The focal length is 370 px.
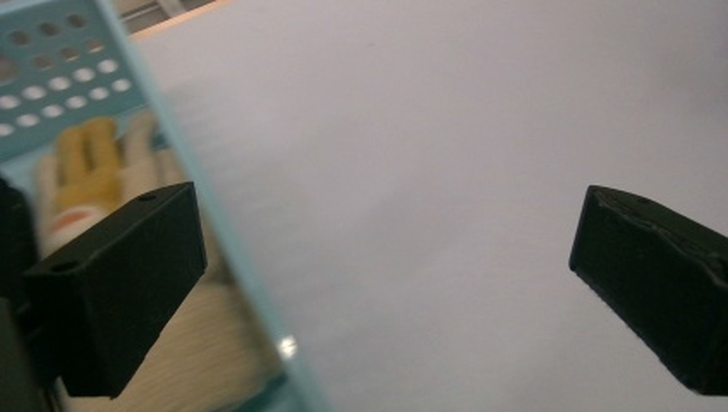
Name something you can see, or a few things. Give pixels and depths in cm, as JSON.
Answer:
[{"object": "cloth", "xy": [95, 162], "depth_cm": 21.4}]

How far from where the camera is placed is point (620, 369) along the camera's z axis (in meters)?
0.19

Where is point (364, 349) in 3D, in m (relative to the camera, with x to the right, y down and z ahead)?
(0.000, 0.075, 0.195)

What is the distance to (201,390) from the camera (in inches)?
6.32

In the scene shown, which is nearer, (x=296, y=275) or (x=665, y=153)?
(x=296, y=275)

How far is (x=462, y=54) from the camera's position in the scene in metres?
0.31

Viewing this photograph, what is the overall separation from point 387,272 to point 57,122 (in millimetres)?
239

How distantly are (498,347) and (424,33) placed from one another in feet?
0.85

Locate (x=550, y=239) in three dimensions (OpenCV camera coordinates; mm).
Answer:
(114, 20, 227)

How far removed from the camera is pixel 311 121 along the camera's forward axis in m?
0.27

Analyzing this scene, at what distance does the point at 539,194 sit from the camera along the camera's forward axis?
243 mm

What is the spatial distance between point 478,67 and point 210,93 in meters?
0.21

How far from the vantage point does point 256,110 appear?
27.7cm

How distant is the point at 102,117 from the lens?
23.8 centimetres

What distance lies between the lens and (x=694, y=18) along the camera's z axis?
1.092ft

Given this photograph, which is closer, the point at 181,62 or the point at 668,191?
the point at 668,191

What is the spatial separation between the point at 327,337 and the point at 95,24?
0.23 meters

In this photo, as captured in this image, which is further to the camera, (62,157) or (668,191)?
(668,191)
